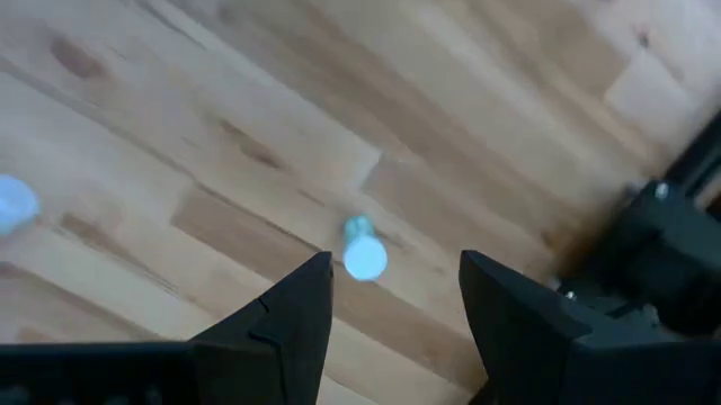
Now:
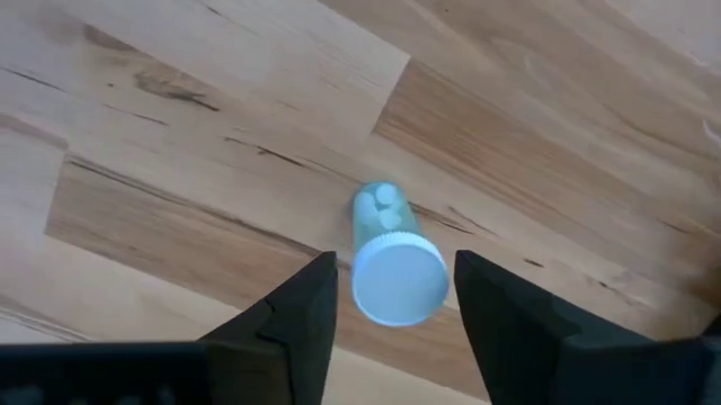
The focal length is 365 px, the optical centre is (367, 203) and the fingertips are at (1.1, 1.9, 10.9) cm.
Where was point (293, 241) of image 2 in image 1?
[308, 243]
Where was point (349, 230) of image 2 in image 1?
[340, 240]
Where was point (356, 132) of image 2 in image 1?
[351, 189]
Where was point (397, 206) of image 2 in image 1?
[367, 229]
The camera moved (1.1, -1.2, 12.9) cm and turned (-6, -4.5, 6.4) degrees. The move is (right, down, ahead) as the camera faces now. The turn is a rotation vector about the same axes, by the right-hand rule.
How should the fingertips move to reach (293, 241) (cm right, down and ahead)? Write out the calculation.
In image 1: (308, 243)
Lens distortion: small
With the camera's turn undone = (308, 243) rotated by (6, 4.5, -6.4) degrees = (340, 209)
Parallax in x = 340 − 293 = 47 px
Pixels from centre = 340 − 367 = -27 px
Depth = (focal length × move right − pixels from centre × move ahead) ÷ parallax = (365 × 1.1 − (-27) × 12.9) ÷ 47 = (401.5 − (-348.3)) ÷ 47 = 749.8 ÷ 47 = 16.0 cm
Right of the camera = (x − centre x) × depth ÷ focal length = (293 − 367) × 16.0 ÷ 365 = -3.2 cm
Down from the camera = (y − centre y) × depth ÷ focal length = (241 − 203) × 16.0 ÷ 365 = 1.7 cm
From the fingertips = (right, down, depth) − fingertips = (-3.2, 1.7, 16.0) − (1.1, 1.9, 10.9) = (-4.3, -0.2, 5.1) cm
Between the fingers? no
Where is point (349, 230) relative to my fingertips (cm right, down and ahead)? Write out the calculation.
In image 1: (340, 240)
Lens distortion: small
With the camera's turn undone = (340, 240) rotated by (6, 4.5, -6.4) degrees = (371, 203)
Parallax in y = 203 − 230 = -27 px
Pixels from centre = 203 − 203 = 0 px
Depth = (focal length × move down − pixels from centre × move ahead) ÷ parallax = (365 × (-1.2) − 0 × 12.9) ÷ (-27) = (-438 − 0) ÷ (-27) = -438 ÷ (-27) = 16.2 cm
Right of the camera = (x − centre x) × depth ÷ focal length = (349 − 367) × 16.2 ÷ 365 = -0.8 cm
Down from the camera = (y − centre y) × depth ÷ focal length = (230 − 203) × 16.2 ÷ 365 = 1.2 cm
From the fingertips = (right, down, depth) − fingertips = (-0.8, 1.2, 16.2) − (1.1, 1.9, 10.9) = (-1.9, -0.7, 5.3) cm
Between the fingers? no
